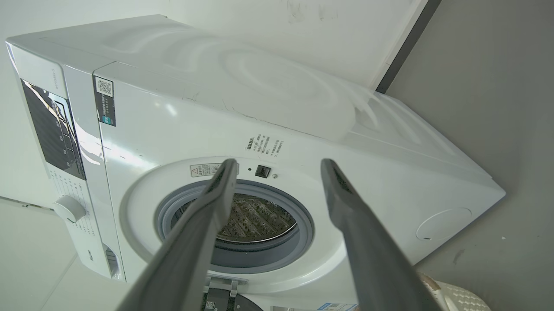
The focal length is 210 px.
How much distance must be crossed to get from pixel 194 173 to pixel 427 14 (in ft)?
2.961

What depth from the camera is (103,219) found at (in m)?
0.415

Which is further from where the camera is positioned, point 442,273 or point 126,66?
point 442,273

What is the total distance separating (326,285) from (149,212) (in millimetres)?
483

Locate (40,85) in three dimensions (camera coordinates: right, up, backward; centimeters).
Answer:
(-30.6, 8.8, -26.6)

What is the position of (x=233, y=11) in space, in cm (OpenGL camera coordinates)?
(-14.1, 48.0, -71.9)

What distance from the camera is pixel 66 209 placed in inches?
15.07

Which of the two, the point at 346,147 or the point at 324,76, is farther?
the point at 324,76

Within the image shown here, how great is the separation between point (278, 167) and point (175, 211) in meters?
0.239

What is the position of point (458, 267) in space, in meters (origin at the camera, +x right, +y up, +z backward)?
(0.408, -0.256, -0.456)

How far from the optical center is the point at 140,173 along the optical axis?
342 millimetres

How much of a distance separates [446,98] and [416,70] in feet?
0.658

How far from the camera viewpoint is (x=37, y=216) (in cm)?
107.5

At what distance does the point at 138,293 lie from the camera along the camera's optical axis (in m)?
0.054

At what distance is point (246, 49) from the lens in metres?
0.628

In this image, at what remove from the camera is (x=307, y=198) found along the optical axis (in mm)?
403

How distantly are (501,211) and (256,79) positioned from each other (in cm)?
55.7

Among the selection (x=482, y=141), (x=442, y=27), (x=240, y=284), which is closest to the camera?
(x=482, y=141)

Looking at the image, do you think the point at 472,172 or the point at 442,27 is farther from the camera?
the point at 442,27

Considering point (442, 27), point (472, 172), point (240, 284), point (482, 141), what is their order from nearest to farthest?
point (472, 172), point (482, 141), point (240, 284), point (442, 27)

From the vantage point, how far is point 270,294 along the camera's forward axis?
609mm

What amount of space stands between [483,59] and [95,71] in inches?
31.43

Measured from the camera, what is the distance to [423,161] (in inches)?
14.21
